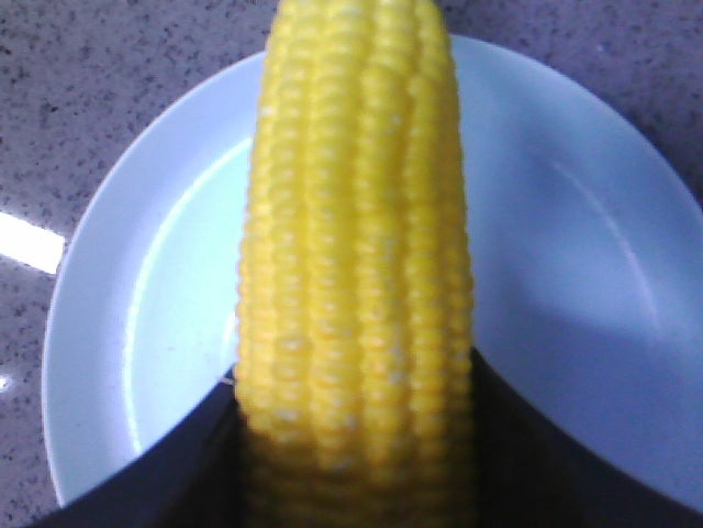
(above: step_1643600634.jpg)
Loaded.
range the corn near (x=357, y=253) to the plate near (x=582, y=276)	3.1 inches.
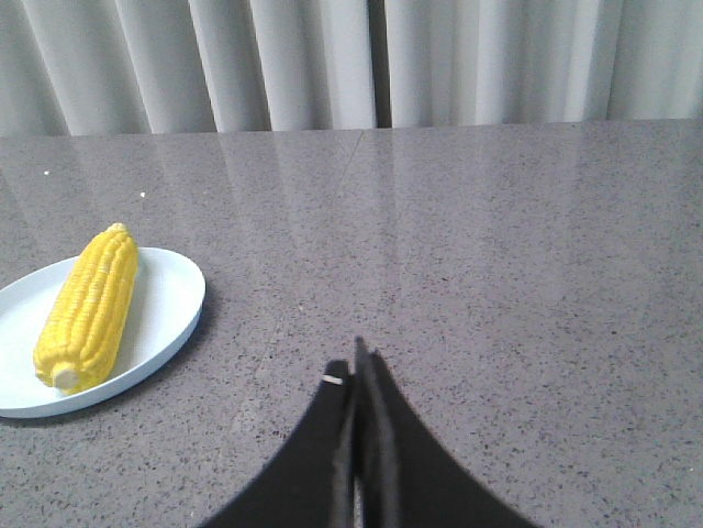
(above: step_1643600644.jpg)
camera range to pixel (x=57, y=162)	29.7 inches.
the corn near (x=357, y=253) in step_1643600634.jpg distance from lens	3.6 inches.
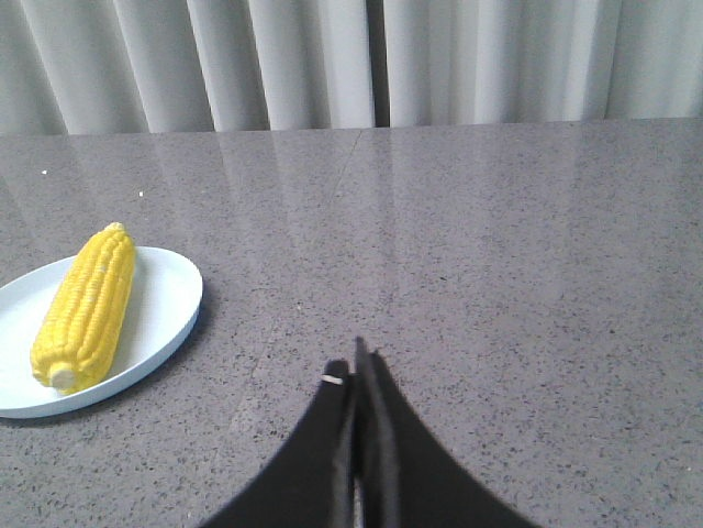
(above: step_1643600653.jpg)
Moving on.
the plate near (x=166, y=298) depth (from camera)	17.3 inches.
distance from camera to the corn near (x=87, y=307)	14.7 inches.
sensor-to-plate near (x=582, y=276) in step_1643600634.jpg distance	5.6 inches.
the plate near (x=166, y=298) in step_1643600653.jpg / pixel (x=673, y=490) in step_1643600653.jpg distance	14.2 inches.
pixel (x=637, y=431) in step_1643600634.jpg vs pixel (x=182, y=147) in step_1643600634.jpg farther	Pixel (x=182, y=147) in step_1643600634.jpg.
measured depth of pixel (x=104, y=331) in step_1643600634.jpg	6.6 inches.
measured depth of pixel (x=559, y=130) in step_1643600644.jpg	27.0 inches.
